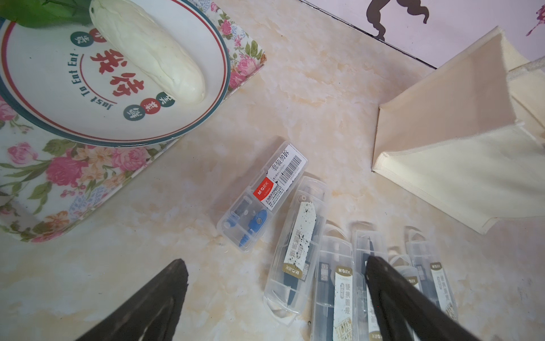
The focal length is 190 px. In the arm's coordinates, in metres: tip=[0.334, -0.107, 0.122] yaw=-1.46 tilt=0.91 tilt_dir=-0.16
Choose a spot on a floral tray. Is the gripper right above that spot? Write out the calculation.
Floral tray: at (58, 177)
Spot straight below the gripper: (239, 260)
Offset right in the image ≈ -0.162 m
Offset up in the image ≈ 0.064 m
Image right, in the arm's axes = (cos(yaw), sin(yaw)) = (cos(-1.46), sin(-1.46)) = (0.111, -0.994)
Image up, in the arm's axes = (-sin(yaw), cos(yaw)) = (0.994, 0.111)
Move = offset right * image right + offset up * image up = -0.162 * (0.111, -0.994) + 0.064 * (0.994, 0.111) = (0.046, 0.168) m
New position = tip + move = (0.334, -0.107) + (0.046, 0.168) = (0.380, 0.061) m
Distance to move = sqrt(0.046^2 + 0.168^2) = 0.174 m
Lined up (within 0.02 m)? 0.174 >= 0.02, so no
